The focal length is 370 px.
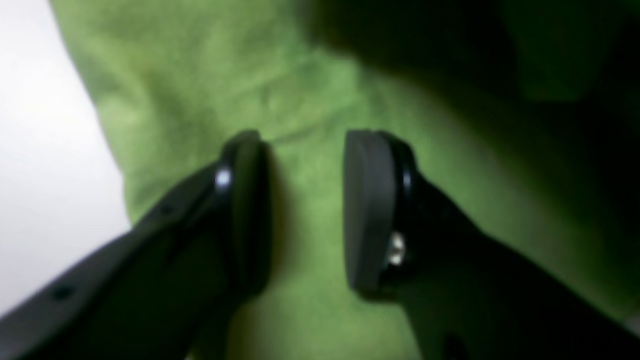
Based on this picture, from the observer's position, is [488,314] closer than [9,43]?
Yes

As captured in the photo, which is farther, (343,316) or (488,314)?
(343,316)

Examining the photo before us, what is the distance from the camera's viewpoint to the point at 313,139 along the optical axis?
0.120m

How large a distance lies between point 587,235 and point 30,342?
0.153 meters

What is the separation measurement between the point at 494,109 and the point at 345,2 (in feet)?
0.203

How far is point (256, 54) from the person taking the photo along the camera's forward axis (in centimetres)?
11.8

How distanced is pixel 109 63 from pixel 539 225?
0.148 meters

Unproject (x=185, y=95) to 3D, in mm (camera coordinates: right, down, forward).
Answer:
(-42, -26, 113)

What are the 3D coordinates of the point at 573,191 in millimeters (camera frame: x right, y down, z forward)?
(86, 4, 128)

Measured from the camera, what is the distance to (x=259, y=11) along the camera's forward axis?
0.381 feet

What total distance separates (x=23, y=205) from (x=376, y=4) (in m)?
0.123

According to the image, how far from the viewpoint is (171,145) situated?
0.109m

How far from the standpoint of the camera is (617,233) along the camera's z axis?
12.9cm

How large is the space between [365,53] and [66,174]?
9.9cm

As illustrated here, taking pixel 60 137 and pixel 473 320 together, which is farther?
pixel 60 137

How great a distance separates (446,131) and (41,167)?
12.5 centimetres

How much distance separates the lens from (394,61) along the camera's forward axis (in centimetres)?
12.5

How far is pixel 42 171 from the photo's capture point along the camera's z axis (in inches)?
4.00

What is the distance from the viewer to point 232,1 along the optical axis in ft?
0.372

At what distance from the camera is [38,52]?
0.105 meters

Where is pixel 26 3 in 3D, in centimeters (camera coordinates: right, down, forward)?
(-8.8, -5.3, 10.6)
